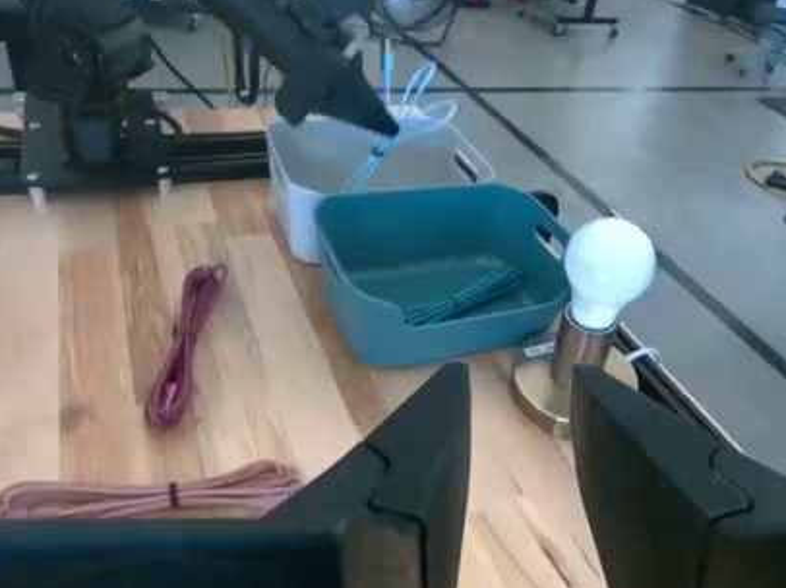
how far ahead along the gripper direction is the white bulb located at (608, 256)
Answer:
About 28.1 cm.
How far left or right of the fingertips is the white bulb located at (608, 256)?
Answer:
Right: 8.1 cm.
